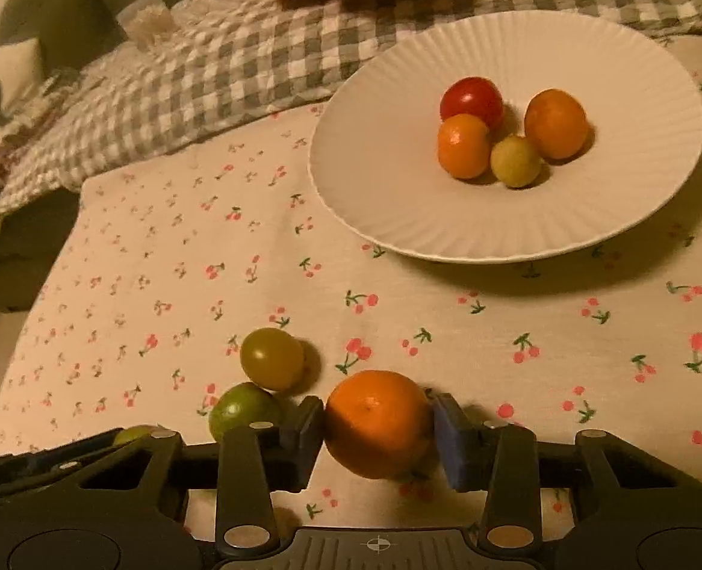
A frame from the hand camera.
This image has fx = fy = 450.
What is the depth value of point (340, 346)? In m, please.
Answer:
Looks like 0.210 m.
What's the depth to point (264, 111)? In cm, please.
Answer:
That's 35.5 cm.
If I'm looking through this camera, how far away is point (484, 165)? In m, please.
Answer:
Maybe 0.215 m.
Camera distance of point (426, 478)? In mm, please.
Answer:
Somewhere near 160 mm.
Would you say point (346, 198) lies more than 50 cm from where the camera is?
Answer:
No.
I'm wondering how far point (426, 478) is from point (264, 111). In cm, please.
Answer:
Close to 31.2 cm.
